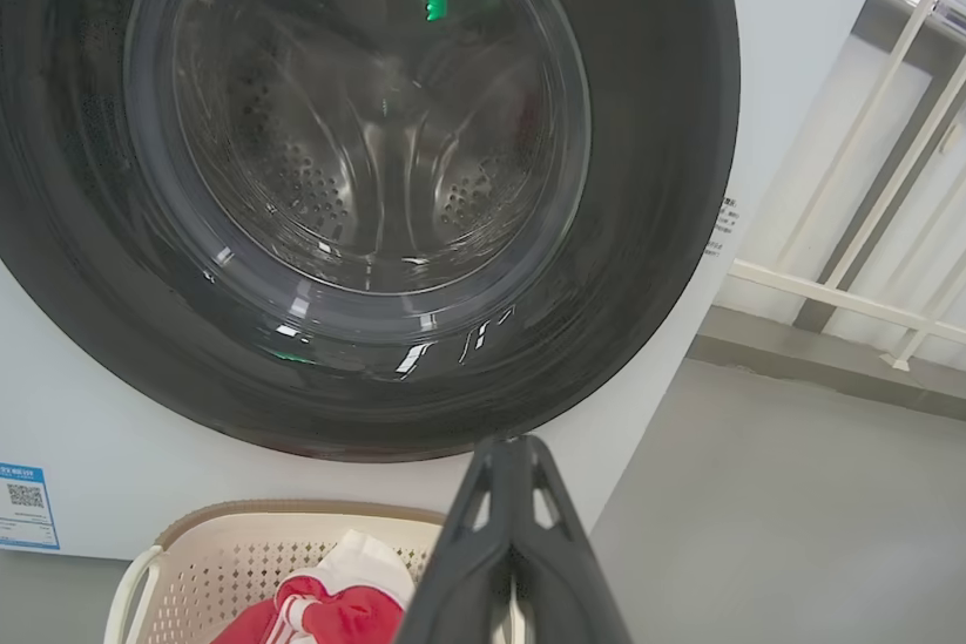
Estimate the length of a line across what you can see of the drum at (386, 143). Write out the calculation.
Actual size ≈ 30.9 cm
Endpoints: (134, 143), (589, 143)
Apparent size = 589 − 134 = 455 px
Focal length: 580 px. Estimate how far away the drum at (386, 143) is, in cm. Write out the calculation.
Distance from the camera = focal length × actual size / apparent size = 580 × 30.9 / 455 = 39.4 cm
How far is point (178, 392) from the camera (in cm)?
42.8
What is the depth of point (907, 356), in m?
1.80
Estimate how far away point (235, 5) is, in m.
0.35
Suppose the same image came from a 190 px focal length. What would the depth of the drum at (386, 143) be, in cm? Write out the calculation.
Distance from the camera = focal length × actual size / apparent size = 190 × 30.9 / 455 = 12.9 cm
